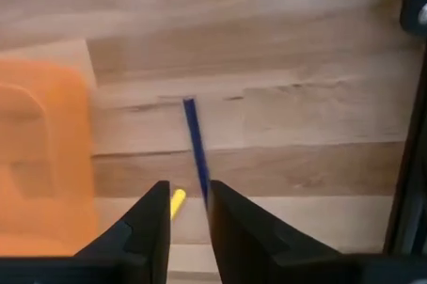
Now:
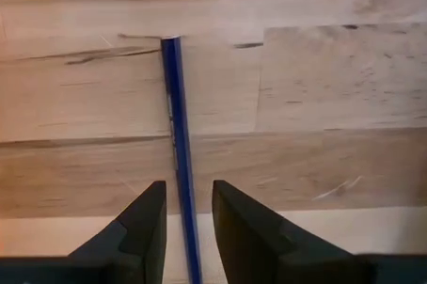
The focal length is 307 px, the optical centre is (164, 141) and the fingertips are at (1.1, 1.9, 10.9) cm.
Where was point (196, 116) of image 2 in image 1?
[208, 139]
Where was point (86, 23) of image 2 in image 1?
[140, 91]
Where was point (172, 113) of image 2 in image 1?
[193, 137]
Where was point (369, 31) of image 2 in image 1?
[309, 87]
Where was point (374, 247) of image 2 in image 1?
[339, 225]
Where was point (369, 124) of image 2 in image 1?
[320, 141]
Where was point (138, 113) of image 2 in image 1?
[173, 137]
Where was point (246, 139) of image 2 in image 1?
[240, 151]
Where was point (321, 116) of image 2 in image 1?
[287, 136]
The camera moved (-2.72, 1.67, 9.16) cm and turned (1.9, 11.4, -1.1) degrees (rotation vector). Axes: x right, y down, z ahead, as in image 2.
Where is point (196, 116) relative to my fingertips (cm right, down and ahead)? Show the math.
In image 1: (208, 139)
Lens distortion: small
Without the rotation = (208, 139) rotated by (-1.9, -11.4, 1.1) degrees = (147, 149)
Parallax in x = 147 − 196 = -49 px
Pixels from centre = 147 − 164 = -17 px
Depth = (focal length × move right − pixels from centre × move ahead) ÷ parallax = (307 × (-2.72) − (-17) × 9.16) ÷ (-49) = (-835.04 − (-155.72)) ÷ (-49) = -679.32 ÷ (-49) = 13.9 cm
Right of the camera = (x − centre x) × depth ÷ focal length = (196 − 164) × 13.9 ÷ 307 = 1.4 cm
Down from the camera = (y − centre y) × depth ÷ focal length = (116 − 141) × 13.9 ÷ 307 = -1.1 cm
Offset = (right, down, depth) − fingertips = (1.4, -1.1, 13.9) − (1.1, 1.9, 10.9) = (0.3, -3.0, 3.0) cm
Between the fingers? no
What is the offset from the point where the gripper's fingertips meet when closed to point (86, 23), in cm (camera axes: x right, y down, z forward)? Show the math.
In image 1: (140, 91)
Lens distortion: small
Without the rotation = (140, 91) rotated by (-1.9, -11.4, 1.1) degrees = (78, 99)
Parallax in y = 99 − 23 = 76 px
Pixels from centre = 99 − 141 = -42 px
Depth = (focal length × move down − pixels from centre × move ahead) ÷ parallax = (307 × 1.67 − (-42) × 9.16) ÷ 76 = (512.69 − (-384.72)) ÷ 76 = 897.41 ÷ 76 = 11.8 cm
Right of the camera = (x − centre x) × depth ÷ focal length = (86 − 164) × 11.8 ÷ 307 = -3.0 cm
Down from the camera = (y − centre y) × depth ÷ focal length = (23 − 141) × 11.8 ÷ 307 = -4.5 cm
Offset = (right, down, depth) − fingertips = (-3.0, -4.5, 11.8) − (1.1, 1.9, 10.9) = (-4.1, -6.4, 0.9) cm
Between the fingers? no
